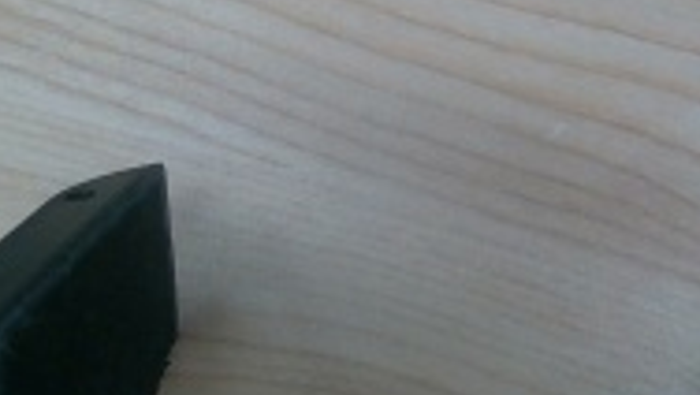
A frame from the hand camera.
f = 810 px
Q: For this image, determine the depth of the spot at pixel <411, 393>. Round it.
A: about 11 cm
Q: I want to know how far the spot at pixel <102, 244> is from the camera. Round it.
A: about 8 cm
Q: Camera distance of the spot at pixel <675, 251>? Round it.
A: about 11 cm
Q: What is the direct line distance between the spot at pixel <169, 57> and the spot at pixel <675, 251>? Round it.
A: about 8 cm
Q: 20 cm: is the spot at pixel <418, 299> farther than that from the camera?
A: no
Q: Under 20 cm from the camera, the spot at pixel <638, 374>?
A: yes
